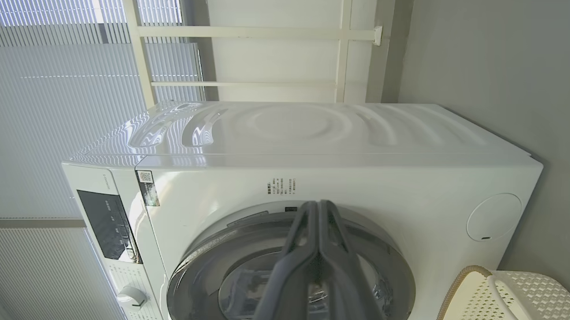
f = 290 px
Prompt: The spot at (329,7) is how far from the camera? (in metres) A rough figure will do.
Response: Its depth is about 0.96 metres.

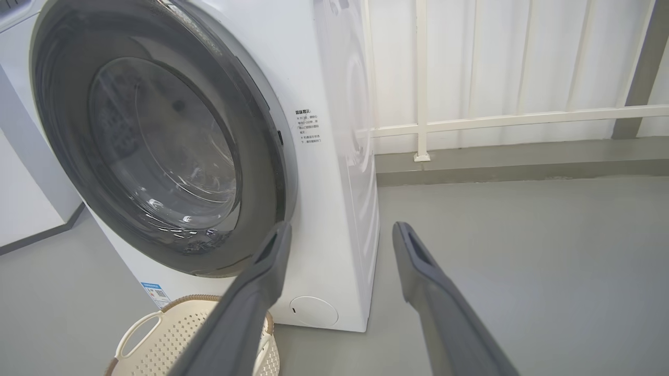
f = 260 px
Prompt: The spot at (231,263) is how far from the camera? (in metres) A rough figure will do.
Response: Its depth is about 0.43 metres.

